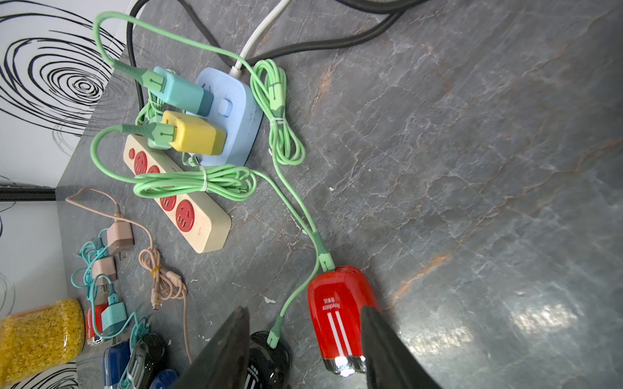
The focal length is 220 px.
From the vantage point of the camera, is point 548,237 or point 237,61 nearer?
point 548,237

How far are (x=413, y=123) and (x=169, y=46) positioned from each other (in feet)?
1.275

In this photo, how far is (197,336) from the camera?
301 millimetres

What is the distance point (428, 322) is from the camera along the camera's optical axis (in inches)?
6.28

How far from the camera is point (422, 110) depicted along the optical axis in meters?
0.163

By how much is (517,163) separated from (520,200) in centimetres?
2.2

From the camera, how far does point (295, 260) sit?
220 mm

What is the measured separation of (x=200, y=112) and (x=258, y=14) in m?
0.126

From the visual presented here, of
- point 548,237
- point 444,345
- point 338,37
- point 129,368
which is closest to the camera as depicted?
point 548,237

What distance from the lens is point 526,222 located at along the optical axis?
133mm

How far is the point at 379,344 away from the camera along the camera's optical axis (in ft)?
0.243

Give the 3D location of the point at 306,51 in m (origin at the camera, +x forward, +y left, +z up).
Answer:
(0.217, -0.002, 0.131)

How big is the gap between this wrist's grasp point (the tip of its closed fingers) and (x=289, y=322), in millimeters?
147

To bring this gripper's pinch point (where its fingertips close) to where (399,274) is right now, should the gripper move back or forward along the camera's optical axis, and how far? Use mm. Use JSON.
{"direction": "forward", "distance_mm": 75}

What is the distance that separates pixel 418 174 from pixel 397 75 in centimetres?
7.6

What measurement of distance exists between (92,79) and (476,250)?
0.756 meters

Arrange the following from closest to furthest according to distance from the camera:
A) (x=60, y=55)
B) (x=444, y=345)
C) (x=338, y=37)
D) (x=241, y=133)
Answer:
(x=444, y=345)
(x=338, y=37)
(x=241, y=133)
(x=60, y=55)

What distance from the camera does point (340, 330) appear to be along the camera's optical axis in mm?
159

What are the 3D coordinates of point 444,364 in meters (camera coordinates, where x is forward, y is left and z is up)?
(0.154, -0.099, -0.113)

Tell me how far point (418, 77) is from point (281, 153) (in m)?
0.125

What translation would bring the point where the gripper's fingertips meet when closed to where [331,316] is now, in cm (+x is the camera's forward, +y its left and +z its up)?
(6.8, -2.0, -3.6)

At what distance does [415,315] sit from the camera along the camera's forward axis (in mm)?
164

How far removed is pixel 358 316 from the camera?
155 millimetres

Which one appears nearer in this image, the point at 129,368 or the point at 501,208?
the point at 501,208

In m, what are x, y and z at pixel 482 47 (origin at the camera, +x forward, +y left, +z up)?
(0.145, -0.119, 0.091)

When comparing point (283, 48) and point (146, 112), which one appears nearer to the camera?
point (283, 48)

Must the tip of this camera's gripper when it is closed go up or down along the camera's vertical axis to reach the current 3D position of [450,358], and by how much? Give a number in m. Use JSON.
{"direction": "down", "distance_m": 0.057}
